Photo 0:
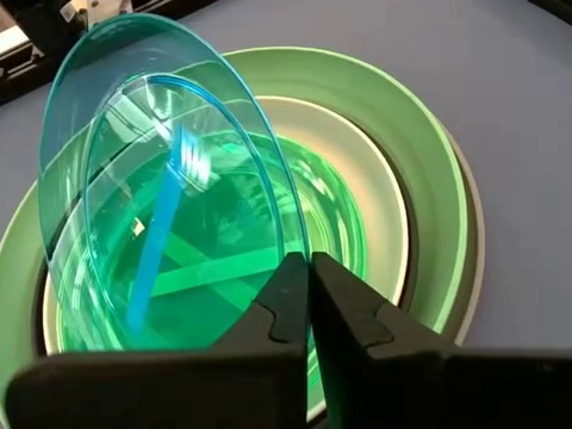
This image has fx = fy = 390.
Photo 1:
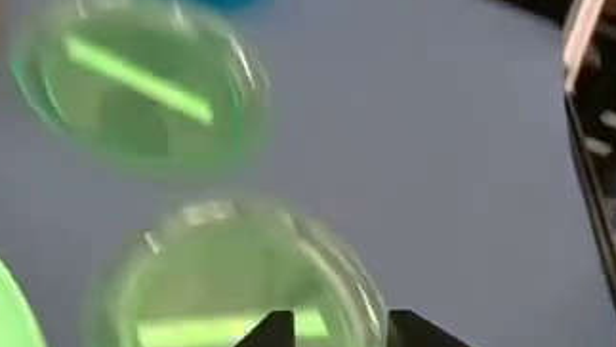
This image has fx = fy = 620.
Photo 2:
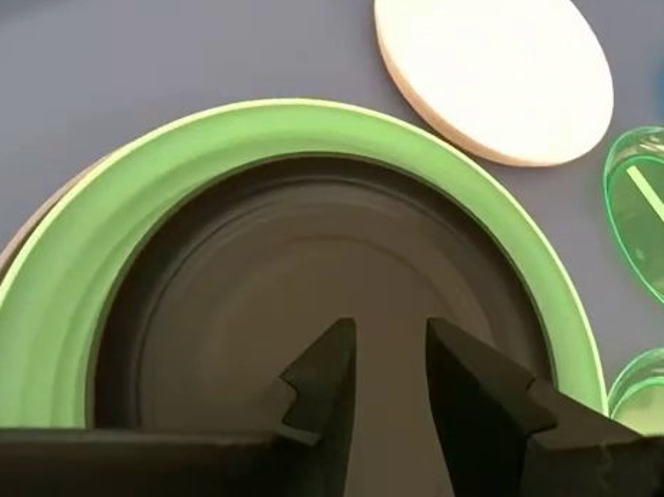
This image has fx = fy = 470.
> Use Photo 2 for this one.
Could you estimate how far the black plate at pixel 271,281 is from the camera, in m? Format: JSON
{"estimate_m": 0.215}
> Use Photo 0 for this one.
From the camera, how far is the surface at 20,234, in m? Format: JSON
{"estimate_m": 0.222}
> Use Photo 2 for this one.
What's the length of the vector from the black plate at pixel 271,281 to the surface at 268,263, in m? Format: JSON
{"estimate_m": 0.008}
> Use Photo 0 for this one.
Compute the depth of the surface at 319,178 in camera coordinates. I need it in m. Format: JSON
{"estimate_m": 0.199}
